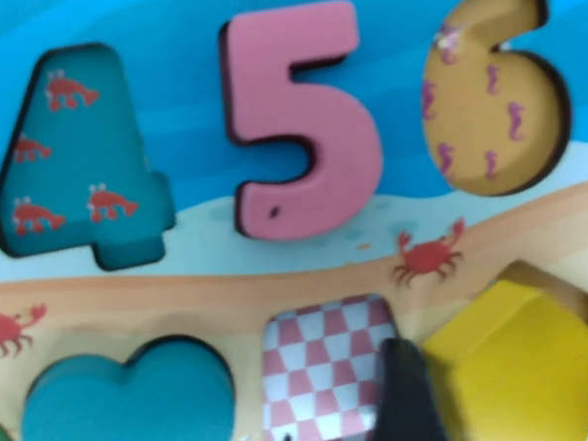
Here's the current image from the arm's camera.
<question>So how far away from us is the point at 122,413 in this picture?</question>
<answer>roughly 10.8 cm</answer>
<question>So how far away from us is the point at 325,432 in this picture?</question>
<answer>roughly 12.7 cm</answer>
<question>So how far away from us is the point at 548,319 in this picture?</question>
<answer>roughly 11.9 cm</answer>
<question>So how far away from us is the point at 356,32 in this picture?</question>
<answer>roughly 10.7 cm</answer>
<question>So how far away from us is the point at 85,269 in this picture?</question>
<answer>roughly 11.1 cm</answer>
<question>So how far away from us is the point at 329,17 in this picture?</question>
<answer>roughly 10.5 cm</answer>
